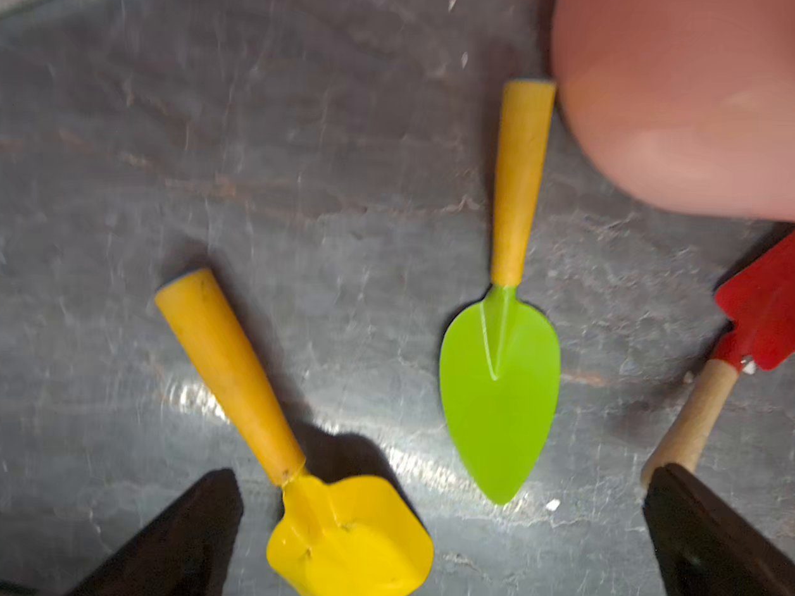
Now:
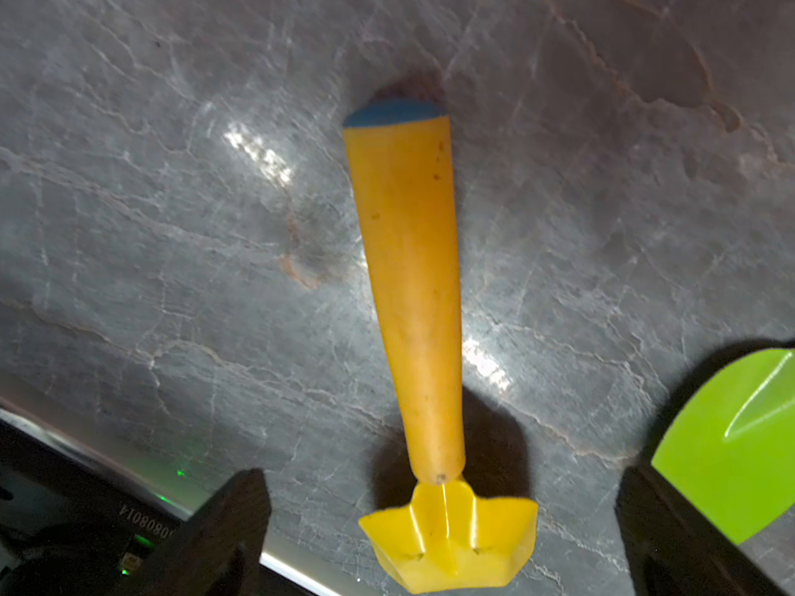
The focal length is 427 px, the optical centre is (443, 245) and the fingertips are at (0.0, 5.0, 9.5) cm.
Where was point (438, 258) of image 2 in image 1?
[223, 337]
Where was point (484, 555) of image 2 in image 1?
[356, 532]
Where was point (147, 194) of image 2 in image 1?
[63, 392]
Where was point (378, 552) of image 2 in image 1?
[291, 579]
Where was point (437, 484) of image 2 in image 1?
[289, 482]
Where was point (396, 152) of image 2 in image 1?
[178, 295]
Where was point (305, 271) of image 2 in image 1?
[174, 395]
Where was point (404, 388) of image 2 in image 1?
[236, 422]
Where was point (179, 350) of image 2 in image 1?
[107, 493]
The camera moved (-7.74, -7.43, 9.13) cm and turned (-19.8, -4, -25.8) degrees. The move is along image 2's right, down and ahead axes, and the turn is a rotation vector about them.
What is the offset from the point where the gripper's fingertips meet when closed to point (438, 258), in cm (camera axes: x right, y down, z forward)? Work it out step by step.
Match in image 1: (223, 337)
Lens distortion: small
Without the rotation = (223, 337) rotated by (19.8, 4, 25.8) degrees = (269, 94)
Shift in x = 269 - 438 = -169 px
Pixels from centre = 269 - 443 = -174 px
Depth = (focal length * move right - pixels from centre * move ahead) / shift = (427 * (-7.74) - (-174) * 9.13) / (-169) = (-3304.98 - (-1588.62)) / (-169) = -1716.36 / (-169) = 10.2 cm
Right of the camera = (x - centre x) * depth / focal length = (438 - 443) * 10.2 / 427 = -0.1 cm
Down from the camera = (y - centre y) * depth / focal length = (258 - 245) * 10.2 / 427 = 0.3 cm
From the fingertips = (right, down, depth) - fingertips = (-0.1, 0.3, 10.2) - (0.0, 5.0, 9.5) = (-0.1, -4.7, 0.7) cm
Would the fingertips close on that exact spot? no
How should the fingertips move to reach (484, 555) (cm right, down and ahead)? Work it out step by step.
Match in image 1: (356, 532)
Lens distortion: small
Without the rotation = (356, 532) rotated by (19.8, 4, 25.8) degrees = (326, 306)
Shift in y = 306 - 555 = -249 px
Pixels from centre = 306 - 245 = 61 px
Depth = (focal length * move down - pixels from centre * move ahead) / shift = (427 * (-7.43) - 61 * 9.13) / (-249) = (-3172.61 - 556.93) / (-249) = -3729.54 / (-249) = 15.0 cm
Right of the camera: about 1.5 cm
Down from the camera: about 10.2 cm
From the fingertips = (right, down, depth) - fingertips = (1.5, 10.2, 15.0) - (0.0, 5.0, 9.5) = (1.5, 5.2, 5.5) cm
Would the fingertips close on that exact spot? no
